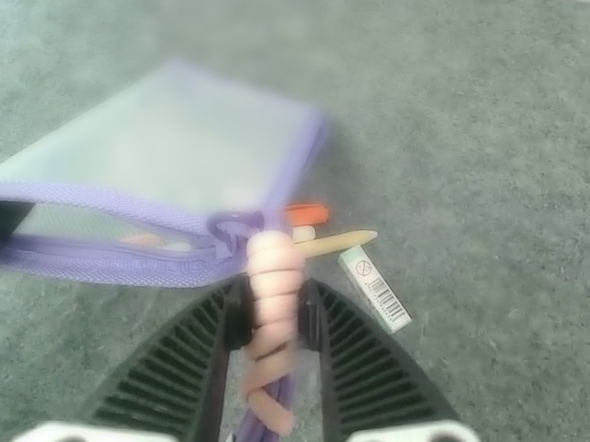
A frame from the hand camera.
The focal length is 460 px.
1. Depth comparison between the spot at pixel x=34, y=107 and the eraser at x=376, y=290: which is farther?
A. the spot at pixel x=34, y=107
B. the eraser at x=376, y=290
A
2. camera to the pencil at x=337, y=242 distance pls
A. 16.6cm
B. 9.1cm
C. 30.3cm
C
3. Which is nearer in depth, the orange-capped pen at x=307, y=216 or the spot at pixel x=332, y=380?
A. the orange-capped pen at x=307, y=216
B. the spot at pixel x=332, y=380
B
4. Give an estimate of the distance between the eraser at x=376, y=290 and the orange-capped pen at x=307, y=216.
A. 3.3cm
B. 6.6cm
B
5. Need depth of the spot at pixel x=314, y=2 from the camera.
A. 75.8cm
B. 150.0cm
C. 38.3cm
C
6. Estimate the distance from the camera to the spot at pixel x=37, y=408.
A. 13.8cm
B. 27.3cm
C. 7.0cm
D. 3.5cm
B
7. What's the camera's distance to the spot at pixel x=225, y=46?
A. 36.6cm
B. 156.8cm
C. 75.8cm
A
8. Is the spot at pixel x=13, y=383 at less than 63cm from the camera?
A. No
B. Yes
B
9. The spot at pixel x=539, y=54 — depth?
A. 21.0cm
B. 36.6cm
B
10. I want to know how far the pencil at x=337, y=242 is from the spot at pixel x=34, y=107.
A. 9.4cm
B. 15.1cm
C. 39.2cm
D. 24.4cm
D
